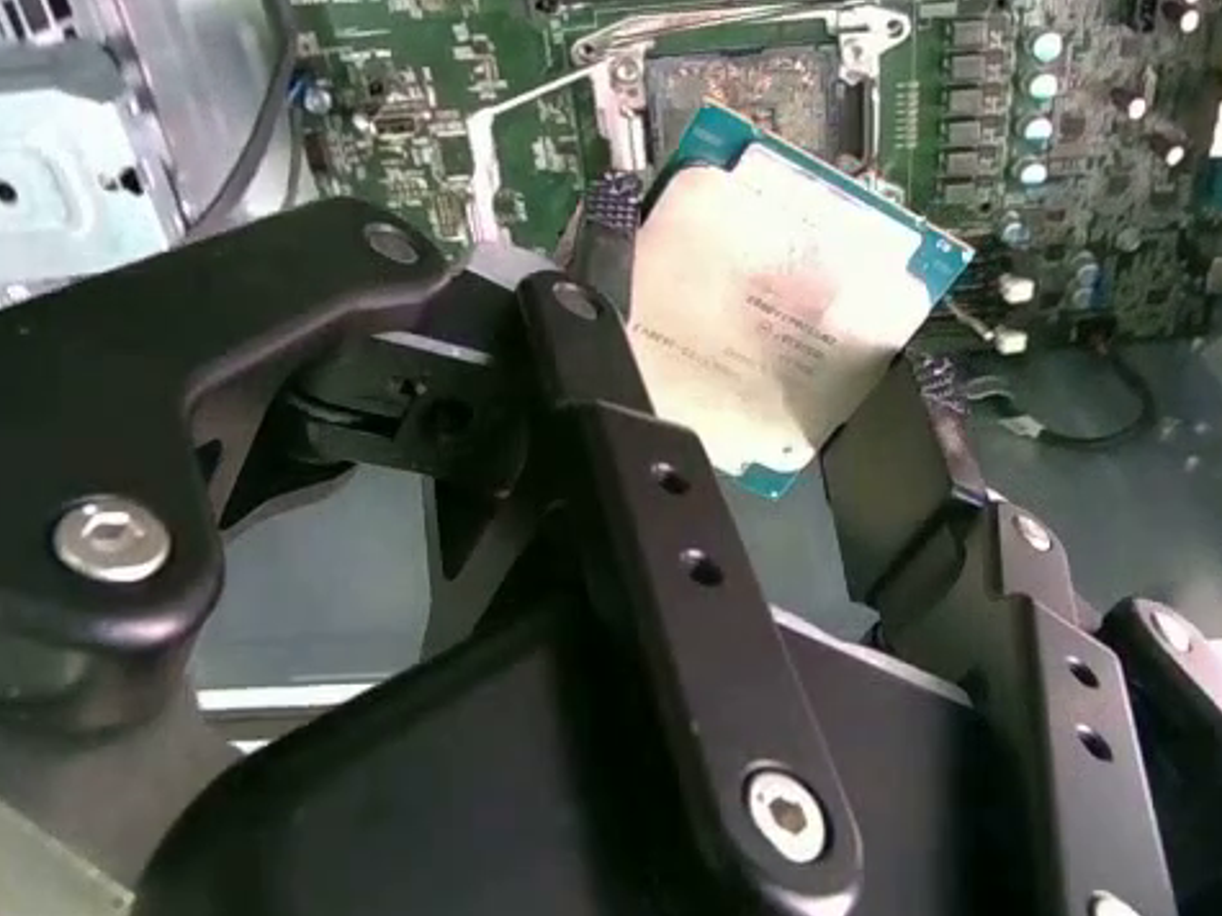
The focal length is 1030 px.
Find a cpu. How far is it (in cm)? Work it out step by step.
Position in the image: (788, 307)
Edge pixels: (633, 237), (878, 378)
Size in pixels = √((878 − 633)² + (378 − 237)²) = 283 px
Physical size ≈ 4.2 cm
Distance from the camera = focal length × physical size ÷ size in pixels = 1030 × 4.2 ÷ 283 = 15.3 cm
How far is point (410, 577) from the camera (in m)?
0.293
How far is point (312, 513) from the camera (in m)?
0.330
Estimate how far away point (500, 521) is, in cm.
9.8
